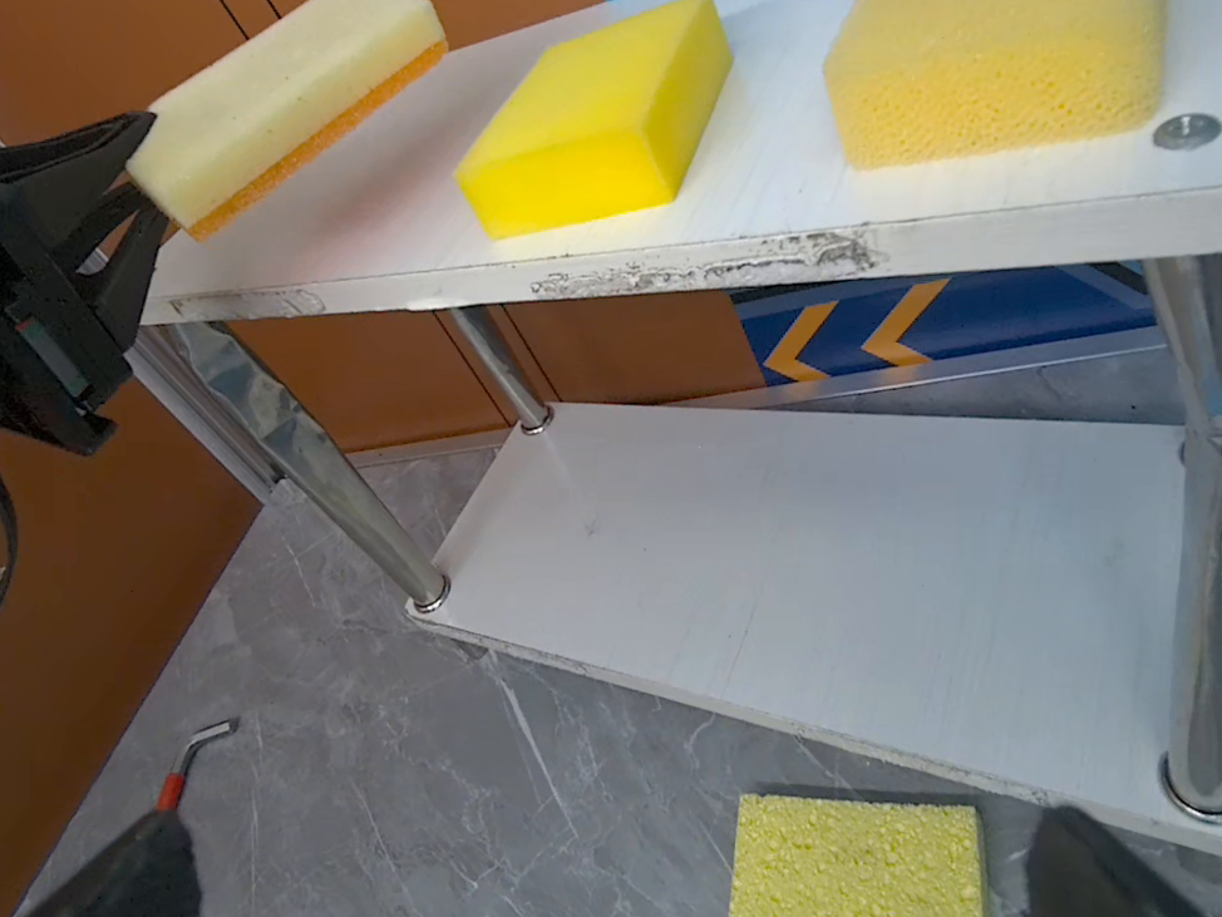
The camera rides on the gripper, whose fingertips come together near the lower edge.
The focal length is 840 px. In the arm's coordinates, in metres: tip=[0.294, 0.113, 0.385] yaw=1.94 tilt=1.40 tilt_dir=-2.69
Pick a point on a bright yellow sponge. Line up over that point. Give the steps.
Bright yellow sponge: at (582, 149)
Spot straight below the gripper: below the image
Offset right in the image ≈ -0.013 m
Offset up in the image ≈ 0.195 m
Image right, in the arm's axes = (cos(yaw), sin(yaw)) = (cos(1.94), sin(1.94)) = (-0.361, 0.933)
Image up, in the arm's axes = (-sin(yaw), cos(yaw)) = (-0.933, -0.361)
Move = offset right * image right + offset up * image up = -0.013 * (-0.361, 0.933) + 0.195 * (-0.933, -0.361) = (-0.177, -0.083) m
Goal = tip + move = (0.294, 0.113) + (-0.177, -0.083) = (0.117, 0.030) m
Distance to move = sqrt((-0.177)^2 + (-0.083)^2) = 0.195 m
Lined up already (within 0.02 m)? 0.195 >= 0.02, so no
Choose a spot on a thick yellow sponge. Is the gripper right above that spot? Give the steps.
Thick yellow sponge: at (1001, 39)
Spot straight below the gripper: below the image
Offset right in the image ≈ 0.094 m
Offset up in the image ≈ 0.145 m
Image right, in the arm's axes = (cos(yaw), sin(yaw)) = (cos(1.94), sin(1.94)) = (-0.361, 0.933)
Image up, in the arm's axes = (-sin(yaw), cos(yaw)) = (-0.933, -0.361)
Move = offset right * image right + offset up * image up = 0.094 * (-0.361, 0.933) + 0.145 * (-0.933, -0.361) = (-0.169, 0.035) m
Goal = tip + move = (0.294, 0.113) + (-0.169, 0.035) = (0.125, 0.148) m
Distance to move = sqrt((-0.169)^2 + 0.035^2) = 0.173 m
Lined up (within 0.02 m)? 0.173 >= 0.02, so no
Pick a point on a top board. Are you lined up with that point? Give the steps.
Top board: at (365, 232)
Spot straight below the gripper: below the image
Offset right in the image ≈ -0.127 m
Offset up in the image ≈ 0.269 m
Image right, in the arm's axes = (cos(yaw), sin(yaw)) = (cos(1.94), sin(1.94)) = (-0.361, 0.933)
Image up, in the arm's axes = (-sin(yaw), cos(yaw)) = (-0.933, -0.361)
Move = offset right * image right + offset up * image up = -0.127 * (-0.361, 0.933) + 0.269 * (-0.933, -0.361) = (-0.205, -0.216) m
Goal = tip + move = (0.294, 0.113) + (-0.205, -0.216) = (0.089, -0.103) m
Distance to move = sqrt((-0.205)^2 + (-0.216)^2) = 0.298 m
Lined up (within 0.02 m)? 0.298 >= 0.02, so no
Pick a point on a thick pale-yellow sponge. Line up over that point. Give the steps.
Thick pale-yellow sponge: at (331, 60)
Spot straight below the gripper: below the image
Offset right in the image ≈ -0.101 m
Offset up in the image ≈ 0.276 m
Image right, in the arm's axes = (cos(yaw), sin(yaw)) = (cos(1.94), sin(1.94)) = (-0.361, 0.933)
Image up, in the arm's axes = (-sin(yaw), cos(yaw)) = (-0.933, -0.361)
Move = offset right * image right + offset up * image up = -0.101 * (-0.361, 0.933) + 0.276 * (-0.933, -0.361) = (-0.221, -0.194) m
Goal = tip + move = (0.294, 0.113) + (-0.221, -0.194) = (0.073, -0.081) m
Distance to move = sqrt((-0.221)^2 + (-0.194)^2) = 0.294 m
Lined up already (within 0.02 m)? 0.294 >= 0.02, so no
